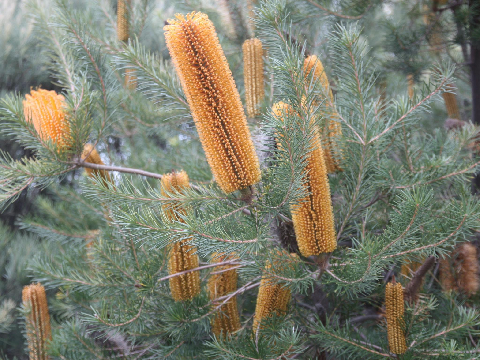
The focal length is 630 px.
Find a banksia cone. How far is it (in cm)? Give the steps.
Position in the image: (212, 101)
Edges: (181, 14), (243, 187)
Apparent size = √((243 - 181)² + (187 - 14)²) = 184 px
Actual size ≈ 18.0 cm
Distance from the camera = focal length · actual size / apparent size = 630 · 18.0 / 184 = 61.6 cm
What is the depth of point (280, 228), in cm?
74.9
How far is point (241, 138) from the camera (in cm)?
62.4
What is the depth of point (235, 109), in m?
0.623
